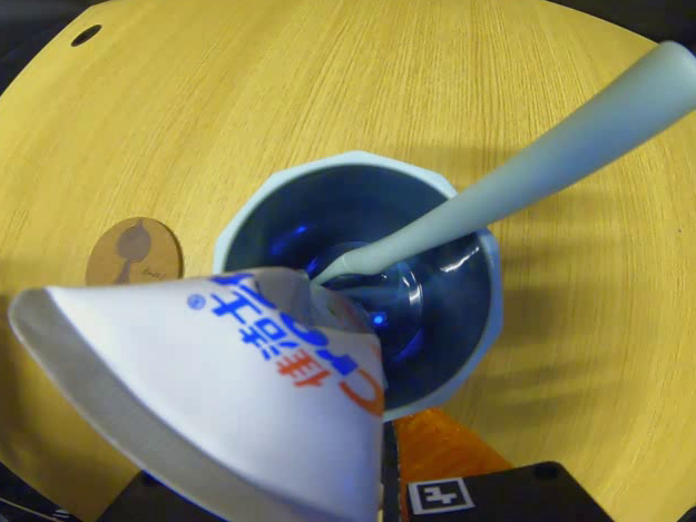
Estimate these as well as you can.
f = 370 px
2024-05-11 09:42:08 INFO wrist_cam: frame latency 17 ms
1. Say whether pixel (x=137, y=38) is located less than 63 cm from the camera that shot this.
yes
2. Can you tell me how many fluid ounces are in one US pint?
16 US fluid ounces
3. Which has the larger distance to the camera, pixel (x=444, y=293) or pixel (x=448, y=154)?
pixel (x=448, y=154)
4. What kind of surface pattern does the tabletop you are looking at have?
It has a light wood-grain pattern of fine streaks.
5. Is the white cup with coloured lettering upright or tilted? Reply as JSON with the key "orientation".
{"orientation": "tilted"}
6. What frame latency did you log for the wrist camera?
17 ms
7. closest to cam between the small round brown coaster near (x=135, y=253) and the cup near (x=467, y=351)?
the cup
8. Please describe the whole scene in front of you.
A white cup with blue and orange lettering is tilted over a blue container with a faceted rim, which has a pale blue handle-like object sticking out of it. They are above a light wooden table, with a round brown disc lying off to the left. Part of your gripper, with a black and white square marker, shows at the bottom.
